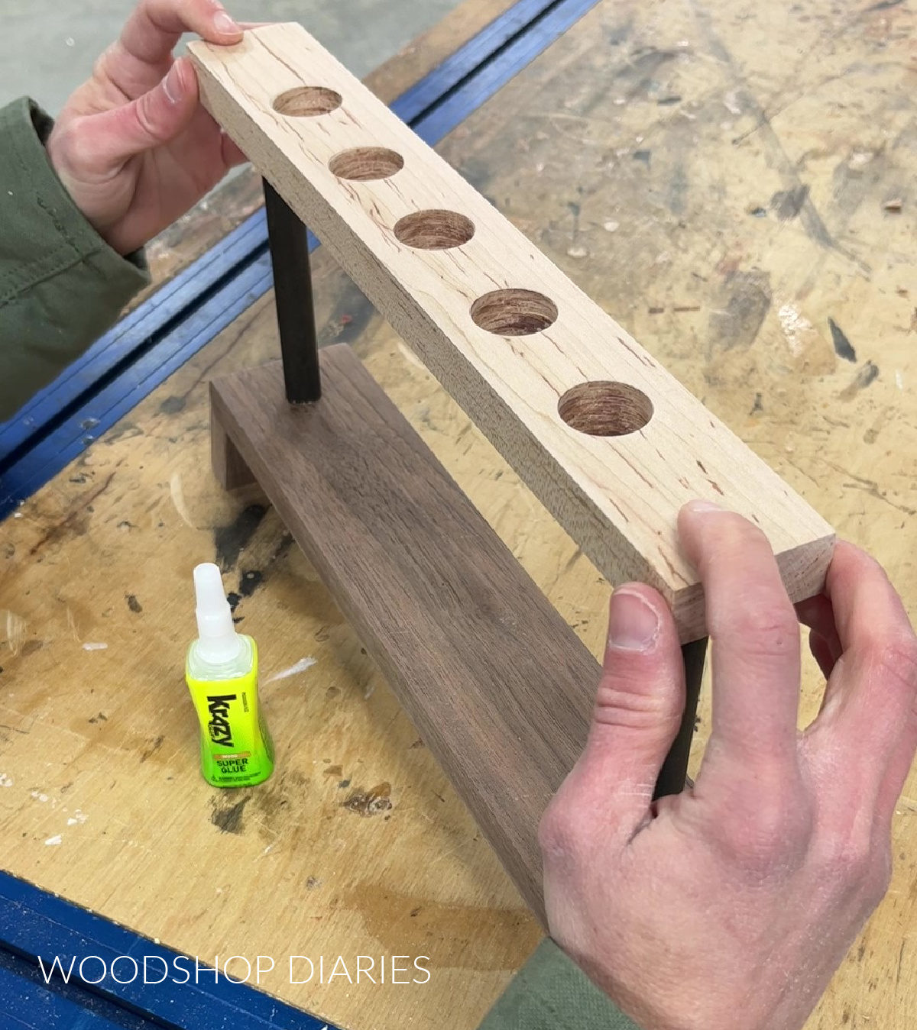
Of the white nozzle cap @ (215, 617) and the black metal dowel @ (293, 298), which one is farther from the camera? black metal dowel
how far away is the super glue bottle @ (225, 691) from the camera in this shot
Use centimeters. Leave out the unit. 57.4
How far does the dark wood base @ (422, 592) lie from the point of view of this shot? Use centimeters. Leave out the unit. 61.4
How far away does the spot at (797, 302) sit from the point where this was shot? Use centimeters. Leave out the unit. 79.3
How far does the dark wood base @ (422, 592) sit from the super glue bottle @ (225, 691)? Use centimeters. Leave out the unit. 8.2
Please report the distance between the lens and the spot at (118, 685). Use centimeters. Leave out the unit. 63.3
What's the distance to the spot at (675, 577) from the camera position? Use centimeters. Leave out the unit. 44.5
